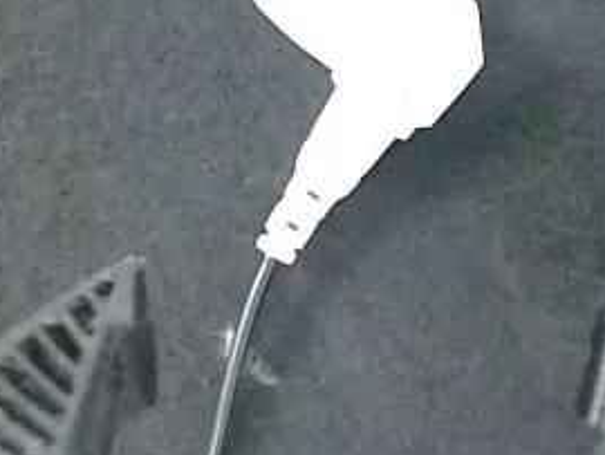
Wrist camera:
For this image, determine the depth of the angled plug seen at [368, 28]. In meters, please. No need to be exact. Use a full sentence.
The distance from the camera to the angled plug seen at [368, 28] is 0.20 meters.

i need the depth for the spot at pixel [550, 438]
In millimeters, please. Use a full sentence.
From the viewpoint of this photo, the spot at pixel [550, 438] is 196 millimeters away.

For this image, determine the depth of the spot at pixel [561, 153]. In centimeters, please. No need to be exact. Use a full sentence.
Measured from the camera, the spot at pixel [561, 153] is 21 centimeters away.

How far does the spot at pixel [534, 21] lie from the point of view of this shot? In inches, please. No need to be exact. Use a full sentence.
The spot at pixel [534, 21] appears at a camera distance of 8 inches.

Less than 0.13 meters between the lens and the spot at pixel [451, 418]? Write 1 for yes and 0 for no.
0

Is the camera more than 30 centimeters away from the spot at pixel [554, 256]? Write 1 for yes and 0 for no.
0

